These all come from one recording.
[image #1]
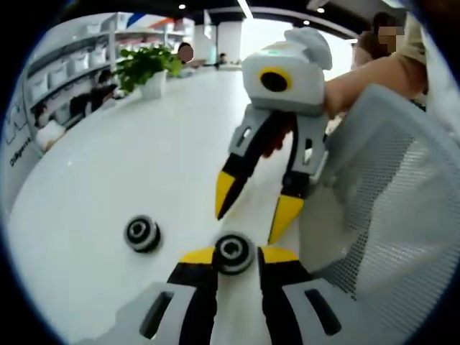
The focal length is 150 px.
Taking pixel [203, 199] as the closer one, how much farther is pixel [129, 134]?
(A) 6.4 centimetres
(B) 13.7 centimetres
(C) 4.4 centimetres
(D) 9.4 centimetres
B
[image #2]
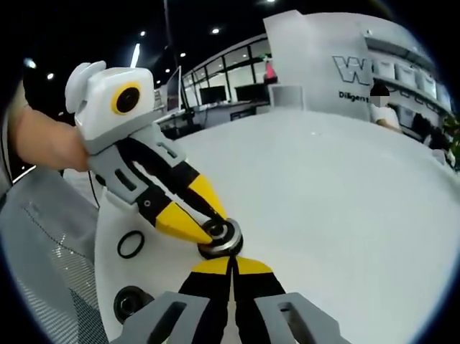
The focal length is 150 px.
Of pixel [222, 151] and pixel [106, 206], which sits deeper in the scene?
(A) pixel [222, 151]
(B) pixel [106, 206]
A
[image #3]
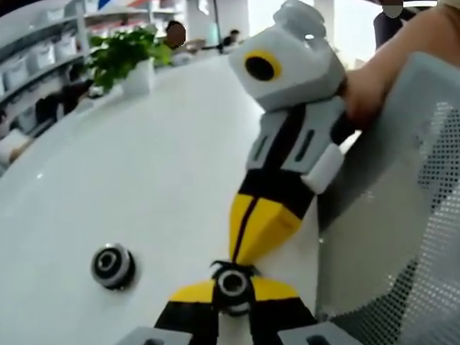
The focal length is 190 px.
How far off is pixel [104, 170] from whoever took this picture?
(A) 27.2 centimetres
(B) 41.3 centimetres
A
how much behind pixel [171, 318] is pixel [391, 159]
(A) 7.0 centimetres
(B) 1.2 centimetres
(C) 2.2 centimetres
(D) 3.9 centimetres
A
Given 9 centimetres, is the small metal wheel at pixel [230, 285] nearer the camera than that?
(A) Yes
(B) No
B
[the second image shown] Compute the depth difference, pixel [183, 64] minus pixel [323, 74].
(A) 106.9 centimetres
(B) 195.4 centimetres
B
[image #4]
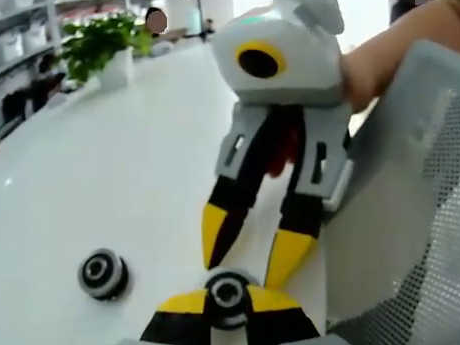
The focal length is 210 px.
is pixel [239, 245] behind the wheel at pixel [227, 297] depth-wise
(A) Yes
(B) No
A
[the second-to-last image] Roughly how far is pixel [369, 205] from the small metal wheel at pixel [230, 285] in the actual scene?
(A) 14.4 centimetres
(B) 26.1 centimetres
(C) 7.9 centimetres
A
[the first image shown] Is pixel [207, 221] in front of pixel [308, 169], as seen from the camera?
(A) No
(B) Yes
A
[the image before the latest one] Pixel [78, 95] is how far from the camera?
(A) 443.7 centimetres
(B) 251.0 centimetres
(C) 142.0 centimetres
C
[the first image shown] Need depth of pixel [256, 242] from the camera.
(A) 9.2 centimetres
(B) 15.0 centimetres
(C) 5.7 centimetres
B
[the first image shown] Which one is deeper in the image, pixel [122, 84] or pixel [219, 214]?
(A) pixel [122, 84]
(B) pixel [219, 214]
A
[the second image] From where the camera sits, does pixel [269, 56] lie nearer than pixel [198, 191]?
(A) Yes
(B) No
B
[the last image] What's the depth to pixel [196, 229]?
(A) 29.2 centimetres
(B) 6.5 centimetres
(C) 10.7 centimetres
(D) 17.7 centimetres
D
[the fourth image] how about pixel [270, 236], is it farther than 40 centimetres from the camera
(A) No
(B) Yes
A
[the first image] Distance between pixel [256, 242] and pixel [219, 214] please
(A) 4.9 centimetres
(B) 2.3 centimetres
A
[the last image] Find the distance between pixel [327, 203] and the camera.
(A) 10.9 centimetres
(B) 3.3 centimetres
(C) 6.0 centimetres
A
